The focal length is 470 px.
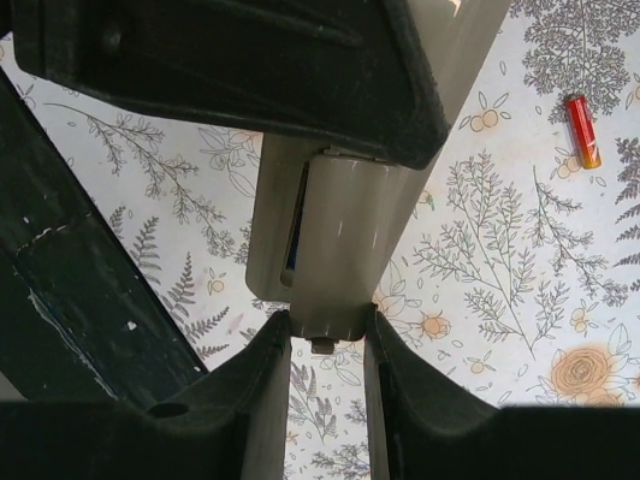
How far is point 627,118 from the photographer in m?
0.27

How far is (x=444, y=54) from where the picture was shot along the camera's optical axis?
10.4 centimetres

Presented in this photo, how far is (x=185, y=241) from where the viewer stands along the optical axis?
29.2cm

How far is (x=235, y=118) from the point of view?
99 mm

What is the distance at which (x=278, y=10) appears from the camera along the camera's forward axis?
88 mm

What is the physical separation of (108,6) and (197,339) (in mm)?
259

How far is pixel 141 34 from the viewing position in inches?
3.53

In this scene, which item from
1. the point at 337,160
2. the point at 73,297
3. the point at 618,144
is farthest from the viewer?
the point at 73,297

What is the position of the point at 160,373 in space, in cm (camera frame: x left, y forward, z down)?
(11.0, 32.5, 9.2)

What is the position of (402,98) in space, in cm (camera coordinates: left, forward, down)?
(-1.8, 10.2, -3.0)

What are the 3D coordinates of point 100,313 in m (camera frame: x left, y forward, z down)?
(0.143, 0.309, 0.048)

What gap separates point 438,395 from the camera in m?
0.08

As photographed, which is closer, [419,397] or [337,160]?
[419,397]

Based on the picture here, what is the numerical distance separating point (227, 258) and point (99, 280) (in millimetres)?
84

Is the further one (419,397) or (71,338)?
(71,338)

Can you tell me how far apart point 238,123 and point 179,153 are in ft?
0.61

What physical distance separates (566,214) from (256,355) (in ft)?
0.84

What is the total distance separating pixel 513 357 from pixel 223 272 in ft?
0.68

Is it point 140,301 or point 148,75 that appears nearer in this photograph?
point 148,75

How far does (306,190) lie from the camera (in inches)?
5.41

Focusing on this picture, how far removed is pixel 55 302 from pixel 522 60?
0.32 meters

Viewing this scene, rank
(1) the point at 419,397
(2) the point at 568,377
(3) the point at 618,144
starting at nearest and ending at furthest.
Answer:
(1) the point at 419,397
(3) the point at 618,144
(2) the point at 568,377

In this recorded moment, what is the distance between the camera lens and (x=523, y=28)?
0.843 ft
